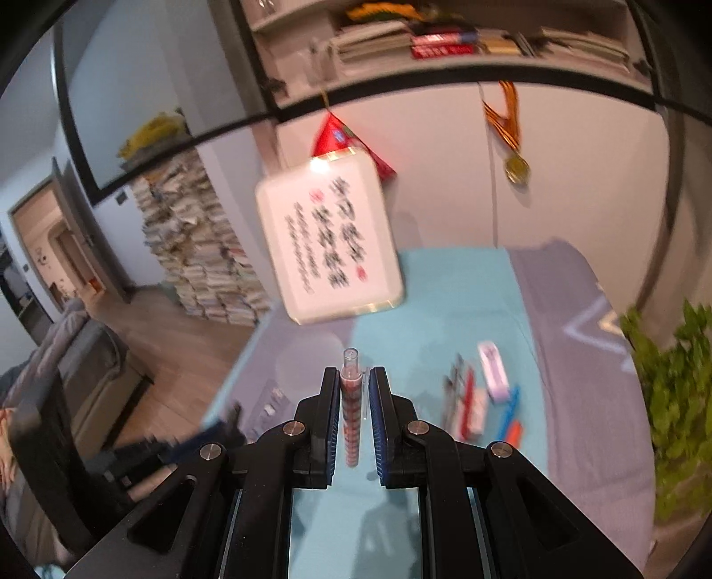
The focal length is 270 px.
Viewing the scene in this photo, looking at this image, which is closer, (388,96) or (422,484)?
(422,484)

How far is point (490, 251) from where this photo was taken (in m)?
0.450

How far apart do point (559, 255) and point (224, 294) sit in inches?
52.76

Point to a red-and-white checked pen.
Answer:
(349, 414)

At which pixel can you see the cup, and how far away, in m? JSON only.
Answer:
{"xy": [307, 361], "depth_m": 0.378}

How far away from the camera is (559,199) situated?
18.85 inches

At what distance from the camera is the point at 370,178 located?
0.368m

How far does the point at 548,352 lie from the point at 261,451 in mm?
338

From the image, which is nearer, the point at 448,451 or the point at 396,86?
the point at 448,451

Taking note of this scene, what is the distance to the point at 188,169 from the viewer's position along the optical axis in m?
0.802

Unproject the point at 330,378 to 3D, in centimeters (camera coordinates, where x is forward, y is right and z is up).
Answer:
(10.9, -0.9, -3.0)

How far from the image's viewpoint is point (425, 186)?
59.5cm

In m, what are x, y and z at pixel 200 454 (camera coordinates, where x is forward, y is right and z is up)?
(0.062, -0.044, -0.043)

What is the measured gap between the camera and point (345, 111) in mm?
517

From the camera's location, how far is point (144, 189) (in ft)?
3.136

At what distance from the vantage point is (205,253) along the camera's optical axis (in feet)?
3.641

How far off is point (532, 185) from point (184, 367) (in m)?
1.634

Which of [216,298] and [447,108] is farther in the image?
[216,298]

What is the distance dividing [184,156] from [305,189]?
0.774 meters
